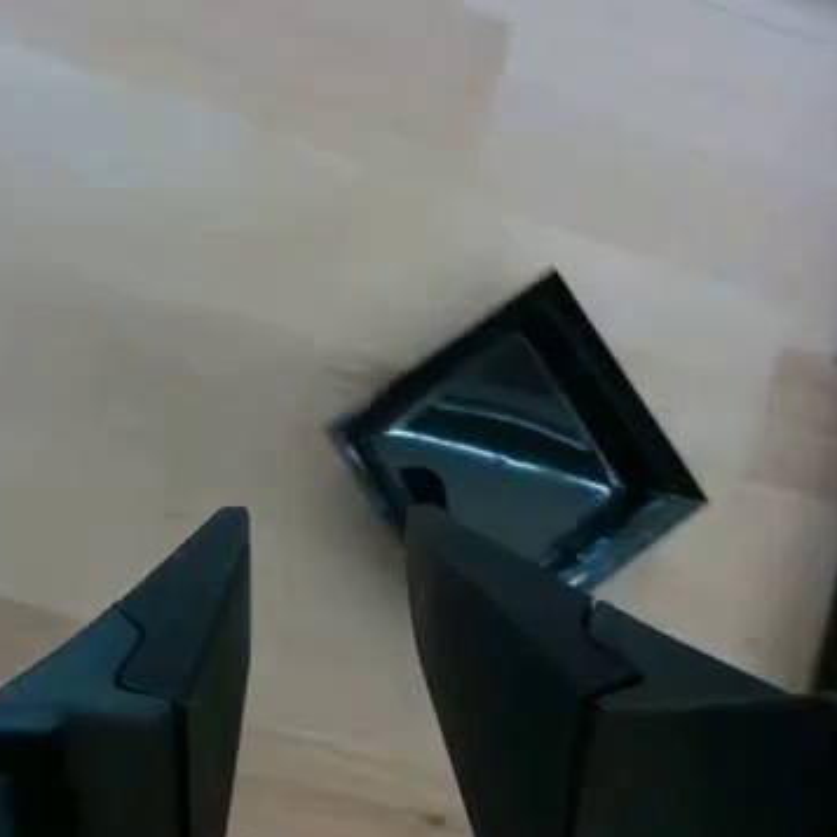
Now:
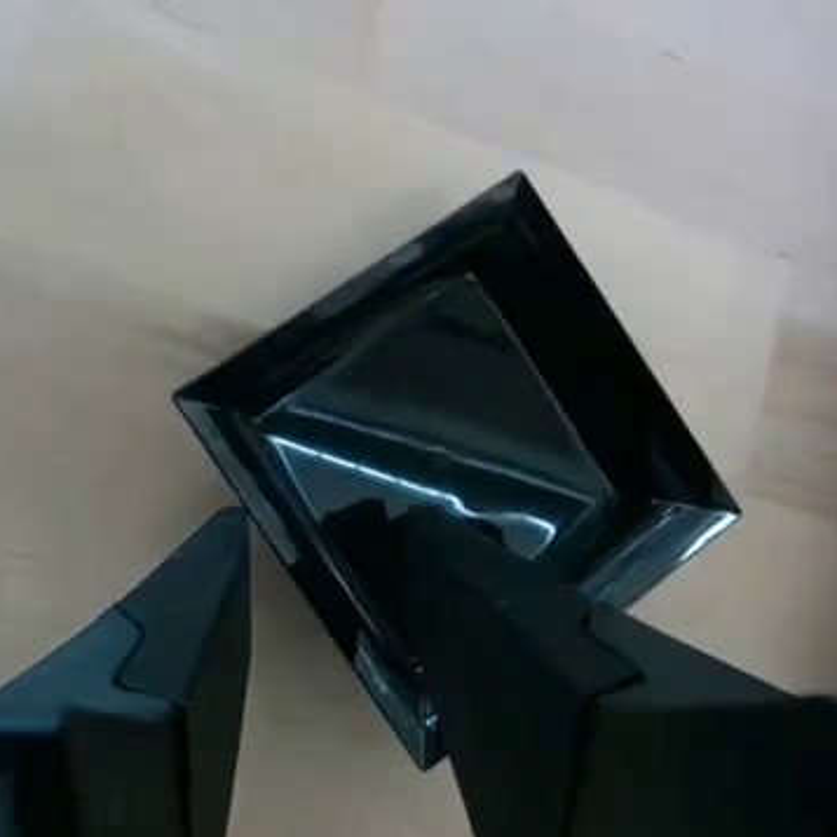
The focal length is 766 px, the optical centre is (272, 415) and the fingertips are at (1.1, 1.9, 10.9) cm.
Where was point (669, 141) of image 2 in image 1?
[695, 219]
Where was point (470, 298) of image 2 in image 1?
[521, 349]
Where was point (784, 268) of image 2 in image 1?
[784, 310]
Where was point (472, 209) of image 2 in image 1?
[518, 296]
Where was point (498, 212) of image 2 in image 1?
[535, 297]
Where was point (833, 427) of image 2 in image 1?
[818, 426]
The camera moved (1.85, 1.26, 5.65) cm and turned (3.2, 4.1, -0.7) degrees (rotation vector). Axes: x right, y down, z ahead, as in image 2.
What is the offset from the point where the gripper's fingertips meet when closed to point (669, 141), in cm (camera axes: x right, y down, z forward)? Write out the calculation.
In image 1: (695, 219)
Lens distortion: small
Corrected for the turn = (695, 219) rotated by (-3.2, -4.1, 0.7) degrees = (623, 275)
Parallax in y = 275 − 141 = 134 px
Pixels from centre = 275 − 415 = -140 px
Depth = (focal length × move down − pixels from centre × move ahead) ÷ parallax = (766 × 1.26 − (-140) × 5.65) ÷ 134 = (965.16 − (-791)) ÷ 134 = 1756.16 ÷ 134 = 13.1 cm
Right of the camera = (x − centre x) × depth ÷ focal length = (669 − 272) × 13.1 ÷ 766 = 6.8 cm
Down from the camera = (y − centre y) × depth ÷ focal length = (141 − 415) × 13.1 ÷ 766 = -4.7 cm
From the fingertips = (right, down, depth) − fingertips = (6.8, -4.7, 13.1) − (1.1, 1.9, 10.9) = (5.7, -6.6, 2.2) cm
Between the fingers? no
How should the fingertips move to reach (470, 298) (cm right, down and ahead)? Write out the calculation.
In image 1: (521, 349)
Lens distortion: small
Corrected for the turn = (521, 349) rotated by (-3.2, -4.1, 0.7) degrees = (462, 395)
Parallax in y = 395 − 298 = 97 px
Pixels from centre = 395 − 415 = -20 px
Depth = (focal length × move down − pixels from centre × move ahead) ÷ parallax = (766 × 1.26 − (-20) × 5.65) ÷ 97 = (965.16 − (-113)) ÷ 97 = 1078.16 ÷ 97 = 11.1 cm
Right of the camera = (x − centre x) × depth ÷ focal length = (470 − 272) × 11.1 ÷ 766 = 2.9 cm
Down from the camera = (y − centre y) × depth ÷ focal length = (298 − 415) × 11.1 ÷ 766 = -1.7 cm
From the fingertips = (right, down, depth) − fingertips = (2.9, -1.7, 11.1) − (1.1, 1.9, 10.9) = (1.8, -3.6, 0.2) cm
Between the fingers? no
